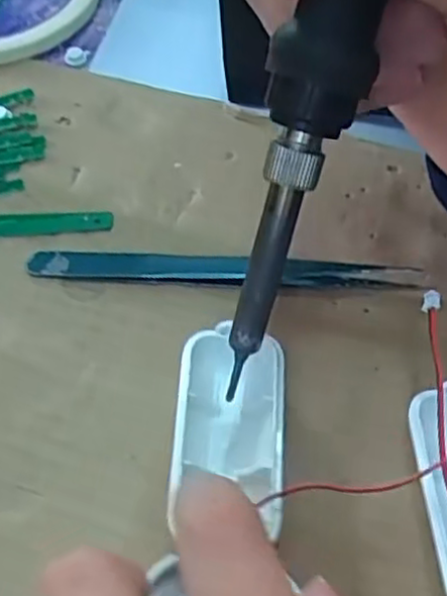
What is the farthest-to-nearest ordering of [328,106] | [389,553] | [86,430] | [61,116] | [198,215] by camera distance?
[61,116]
[198,215]
[86,430]
[389,553]
[328,106]

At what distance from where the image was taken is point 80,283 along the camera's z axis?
242 millimetres

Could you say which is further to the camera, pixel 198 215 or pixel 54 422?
pixel 198 215

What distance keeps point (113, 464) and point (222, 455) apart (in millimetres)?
36

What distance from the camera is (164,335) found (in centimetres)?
22.8

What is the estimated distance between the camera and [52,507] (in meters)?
0.199

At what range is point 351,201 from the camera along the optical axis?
260mm

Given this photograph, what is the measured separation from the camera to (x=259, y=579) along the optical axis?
4.69 inches

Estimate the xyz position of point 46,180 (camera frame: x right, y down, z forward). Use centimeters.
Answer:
(-6.5, -4.3, 26.9)

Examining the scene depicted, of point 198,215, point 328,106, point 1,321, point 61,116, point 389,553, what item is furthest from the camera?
point 61,116

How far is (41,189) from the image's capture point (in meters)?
0.266

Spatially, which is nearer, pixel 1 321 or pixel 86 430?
pixel 86 430

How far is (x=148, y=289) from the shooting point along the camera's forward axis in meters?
0.239

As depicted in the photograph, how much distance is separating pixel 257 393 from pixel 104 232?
0.089 m

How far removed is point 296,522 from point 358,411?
42mm

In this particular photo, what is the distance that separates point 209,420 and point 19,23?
222 mm

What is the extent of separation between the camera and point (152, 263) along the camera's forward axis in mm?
242

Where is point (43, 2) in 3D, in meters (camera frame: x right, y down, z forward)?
(-0.081, -0.133, 0.338)

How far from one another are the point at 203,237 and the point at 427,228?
0.079 m

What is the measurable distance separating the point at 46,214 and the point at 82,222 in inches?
0.54

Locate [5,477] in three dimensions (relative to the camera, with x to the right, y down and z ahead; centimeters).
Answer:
(-6.4, 5.3, 20.4)

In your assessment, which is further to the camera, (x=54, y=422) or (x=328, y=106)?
(x=54, y=422)

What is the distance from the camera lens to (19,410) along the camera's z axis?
0.216 m
